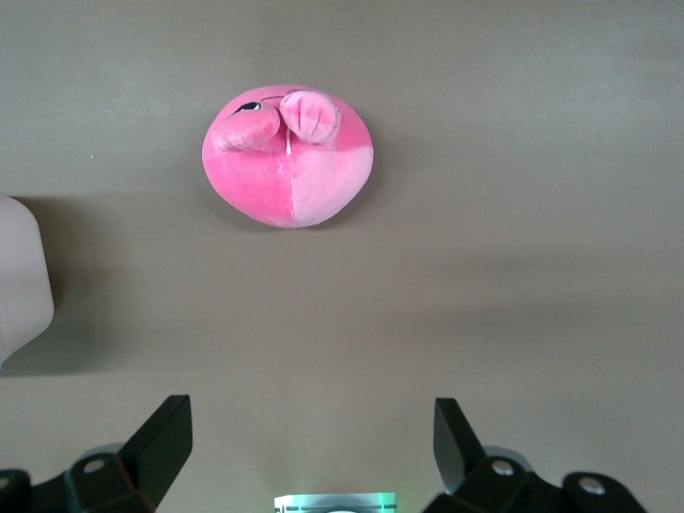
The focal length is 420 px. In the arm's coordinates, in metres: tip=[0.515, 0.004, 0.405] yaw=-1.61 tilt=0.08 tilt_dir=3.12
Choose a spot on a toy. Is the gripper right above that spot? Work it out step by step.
Toy: at (289, 150)
Where the gripper would land: (333, 243)
Gap right in the image ≈ -0.037 m
Gap up in the image ≈ 0.114 m
Image right, in the arm's axes = (cos(yaw), sin(yaw)) = (cos(-1.61), sin(-1.61)) = (-0.039, -0.999)
Image up, in the arm's axes = (-sin(yaw), cos(yaw)) = (0.999, -0.039)
Move = gap right * image right + gap up * image up = -0.037 * (-0.039, -0.999) + 0.114 * (0.999, -0.039) = (0.115, 0.033) m
New position = tip + move = (0.515, 0.004) + (0.115, 0.033) = (0.630, 0.037) m
Length of the move = sqrt(0.115^2 + 0.033^2) = 0.120 m
Lined up (within 0.02 m)? 0.120 >= 0.02, so no
